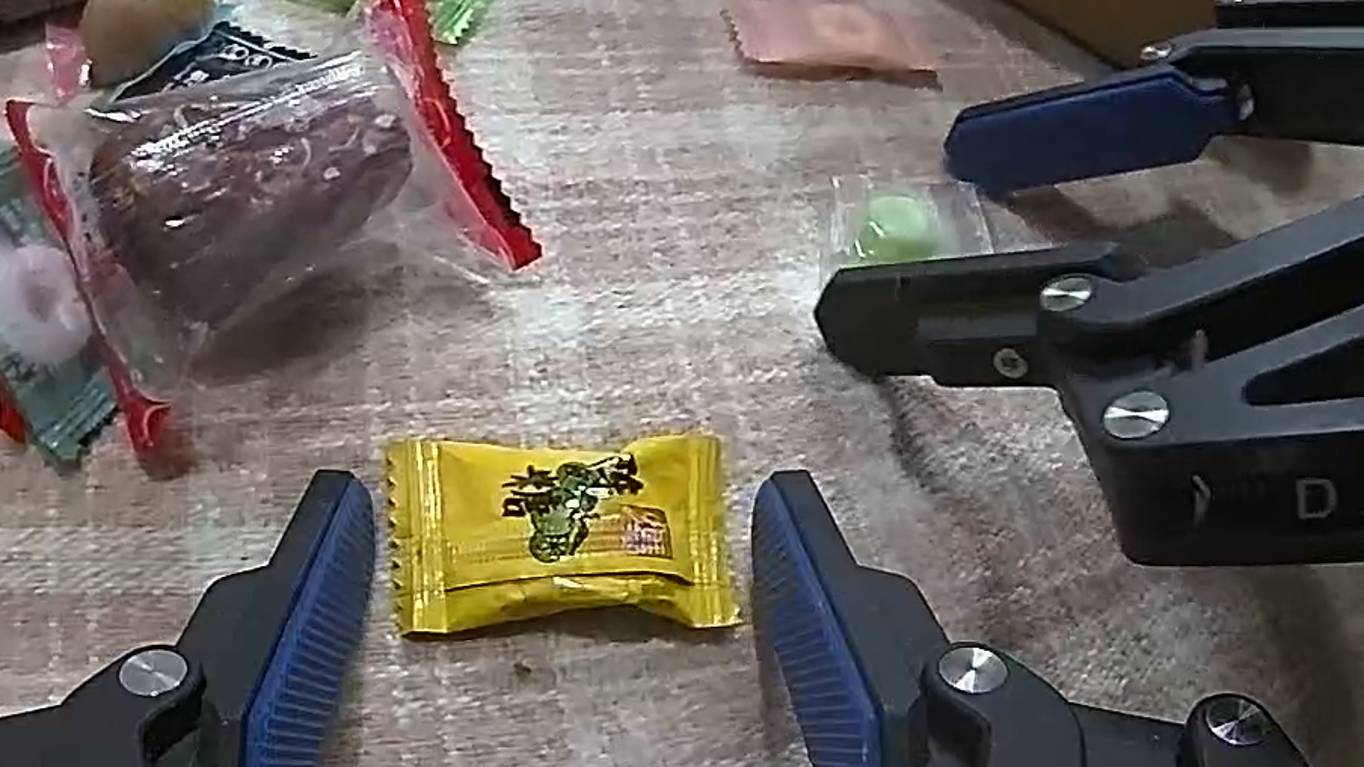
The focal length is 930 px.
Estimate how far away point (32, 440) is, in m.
0.12
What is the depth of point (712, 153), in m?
0.17
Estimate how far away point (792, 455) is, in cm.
13.6
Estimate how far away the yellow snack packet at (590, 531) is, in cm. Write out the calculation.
True span ≈ 4.5 cm
Edge pixels: (391, 536), (724, 529)
Span in pixels = √((724 − 391)² + (536 − 529)²) = 333 px
Distance from the camera = focal length × true span / span in pixels = 930 × 4.5 / 333 = 12.6 cm
